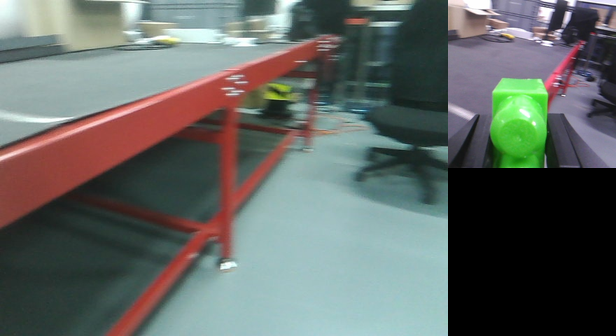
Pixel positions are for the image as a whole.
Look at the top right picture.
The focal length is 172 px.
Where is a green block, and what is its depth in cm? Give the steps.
Position in the image: (517, 101)
Opposite edges: (491, 122), (547, 124)
Size in pixels = sqrt((547 - 491)^2 + (124 - 122)^2) = 56 px
True size: about 3.0 cm
Distance = focal length * true size / size in pixels = 172 * 3.0 / 56 = 9.2 cm
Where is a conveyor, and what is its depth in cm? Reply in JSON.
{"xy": [461, 70], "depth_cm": 92.9}
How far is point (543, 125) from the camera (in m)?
0.089
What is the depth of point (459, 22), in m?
1.434
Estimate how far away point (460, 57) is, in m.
1.104
